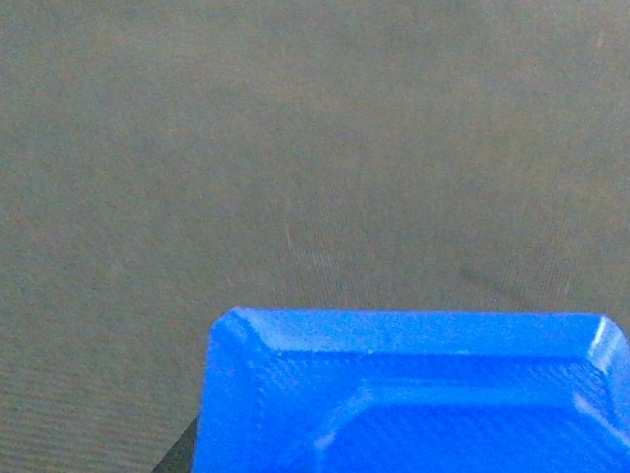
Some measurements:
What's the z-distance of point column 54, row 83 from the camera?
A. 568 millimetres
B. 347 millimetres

B

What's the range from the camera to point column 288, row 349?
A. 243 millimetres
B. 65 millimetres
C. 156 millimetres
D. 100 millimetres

B

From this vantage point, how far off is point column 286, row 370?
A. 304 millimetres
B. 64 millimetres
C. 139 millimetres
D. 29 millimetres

B

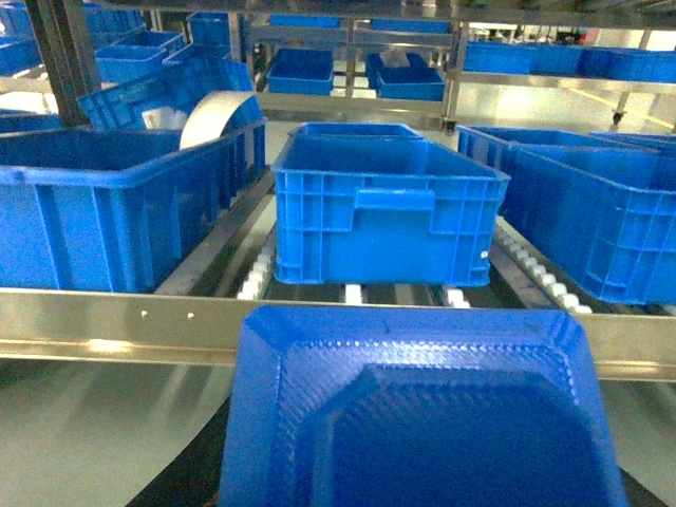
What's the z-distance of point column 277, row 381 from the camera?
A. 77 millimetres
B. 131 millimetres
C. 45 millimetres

A

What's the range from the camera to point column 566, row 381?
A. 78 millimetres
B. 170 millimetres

A

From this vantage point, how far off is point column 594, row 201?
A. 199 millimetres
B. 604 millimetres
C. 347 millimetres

B

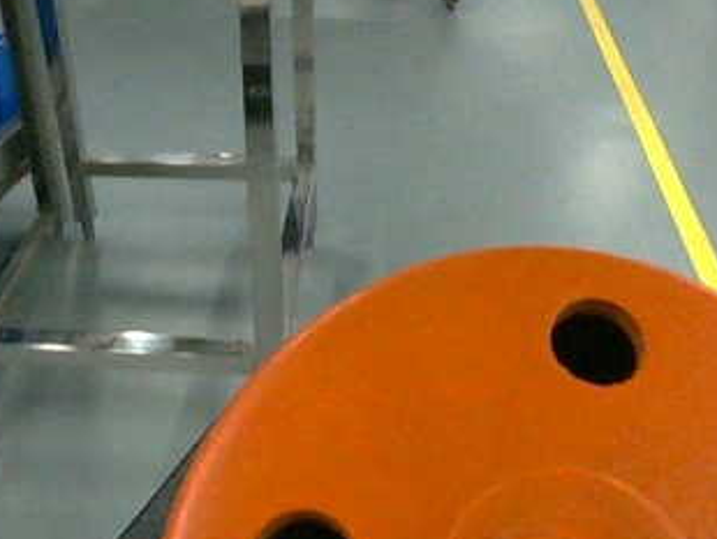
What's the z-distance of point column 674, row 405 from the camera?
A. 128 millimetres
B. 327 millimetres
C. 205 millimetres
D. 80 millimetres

D

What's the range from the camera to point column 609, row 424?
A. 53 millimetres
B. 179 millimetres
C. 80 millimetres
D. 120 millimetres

C

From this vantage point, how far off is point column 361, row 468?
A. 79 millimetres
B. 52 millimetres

A

